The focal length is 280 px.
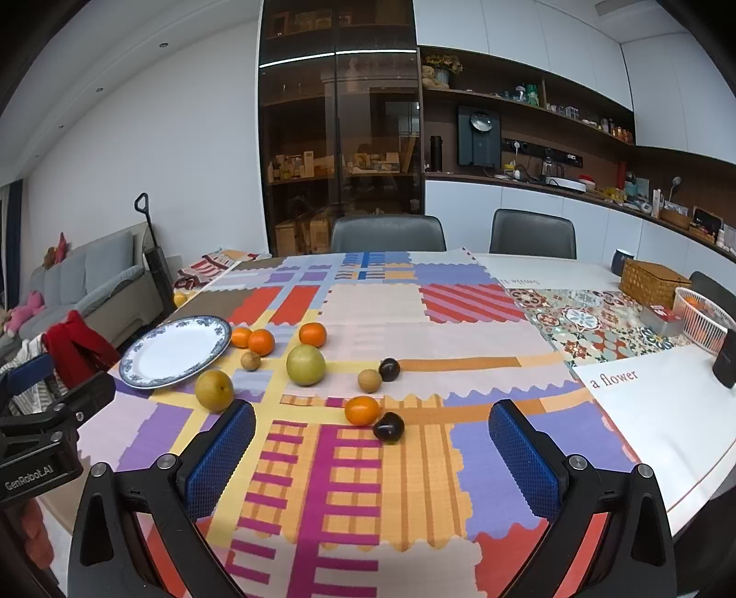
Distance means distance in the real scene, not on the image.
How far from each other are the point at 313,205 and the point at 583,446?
1556 mm

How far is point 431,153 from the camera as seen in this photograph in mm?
1355

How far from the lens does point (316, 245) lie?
154.9 cm

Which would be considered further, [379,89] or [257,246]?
[257,246]

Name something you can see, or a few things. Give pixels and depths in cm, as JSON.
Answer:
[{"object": "orange", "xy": [362, 410], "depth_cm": 26.7}, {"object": "dark fruit", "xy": [388, 427], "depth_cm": 24.8}]

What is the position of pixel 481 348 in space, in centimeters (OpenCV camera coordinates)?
(15.7, 4.6, 38.7)

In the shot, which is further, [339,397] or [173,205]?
[173,205]

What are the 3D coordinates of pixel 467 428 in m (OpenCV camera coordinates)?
(0.097, 0.114, 0.265)

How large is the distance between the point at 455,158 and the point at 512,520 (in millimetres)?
1760

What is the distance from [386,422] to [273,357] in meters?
0.206

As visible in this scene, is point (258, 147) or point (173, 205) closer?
point (258, 147)

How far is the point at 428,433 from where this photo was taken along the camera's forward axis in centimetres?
26.4

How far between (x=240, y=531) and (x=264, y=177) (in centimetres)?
151.1

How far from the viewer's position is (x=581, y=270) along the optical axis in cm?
72.0

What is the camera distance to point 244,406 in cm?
9.6

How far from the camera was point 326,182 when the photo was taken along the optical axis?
140.2cm

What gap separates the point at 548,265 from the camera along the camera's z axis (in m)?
0.751

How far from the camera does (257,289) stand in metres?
0.616
